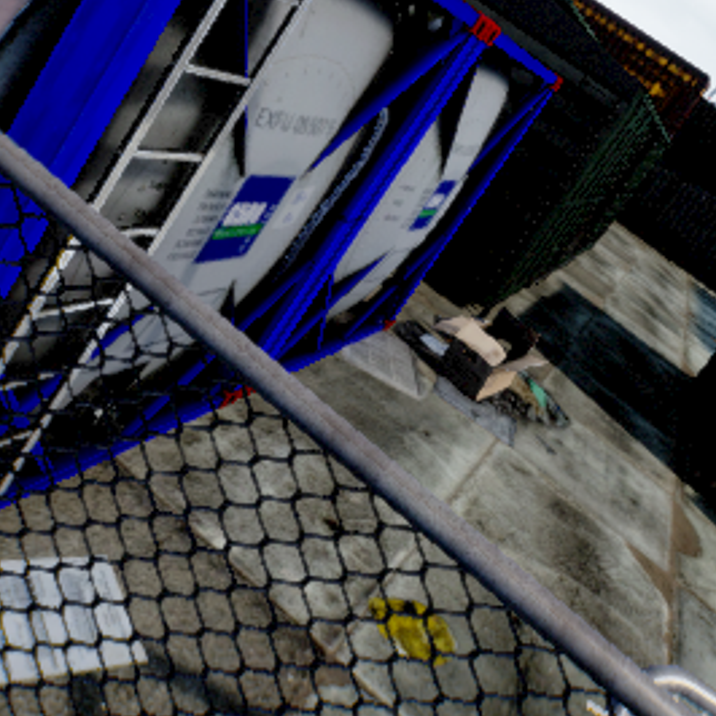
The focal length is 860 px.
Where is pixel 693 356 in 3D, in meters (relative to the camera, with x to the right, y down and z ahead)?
(7.12, -0.10, 17.74)

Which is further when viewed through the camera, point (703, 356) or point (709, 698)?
point (703, 356)

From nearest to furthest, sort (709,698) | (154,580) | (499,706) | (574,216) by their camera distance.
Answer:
(709,698), (154,580), (499,706), (574,216)

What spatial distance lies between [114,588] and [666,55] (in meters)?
26.2

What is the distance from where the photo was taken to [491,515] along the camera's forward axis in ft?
22.4

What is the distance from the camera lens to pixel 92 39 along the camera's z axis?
2.55 meters

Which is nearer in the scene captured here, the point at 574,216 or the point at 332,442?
the point at 332,442

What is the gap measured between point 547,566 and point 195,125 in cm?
462

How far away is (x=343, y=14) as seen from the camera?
3.77m

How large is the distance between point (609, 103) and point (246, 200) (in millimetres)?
6983

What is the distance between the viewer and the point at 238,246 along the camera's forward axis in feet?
14.0

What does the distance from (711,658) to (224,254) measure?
5242 mm

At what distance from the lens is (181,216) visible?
11.9 ft

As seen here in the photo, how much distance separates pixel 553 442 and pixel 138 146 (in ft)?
21.8

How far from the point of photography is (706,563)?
853cm

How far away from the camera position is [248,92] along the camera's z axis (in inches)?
127

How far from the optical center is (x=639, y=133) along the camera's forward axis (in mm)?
12271

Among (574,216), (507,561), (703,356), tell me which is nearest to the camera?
(507,561)

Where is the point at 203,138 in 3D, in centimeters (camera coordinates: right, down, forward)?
(-60, -89, 340)

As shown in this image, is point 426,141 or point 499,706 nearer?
point 499,706

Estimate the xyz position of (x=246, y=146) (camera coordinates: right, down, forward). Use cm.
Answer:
(-46, -92, 364)

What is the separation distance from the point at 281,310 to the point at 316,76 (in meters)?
2.08

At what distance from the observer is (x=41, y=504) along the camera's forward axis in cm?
437
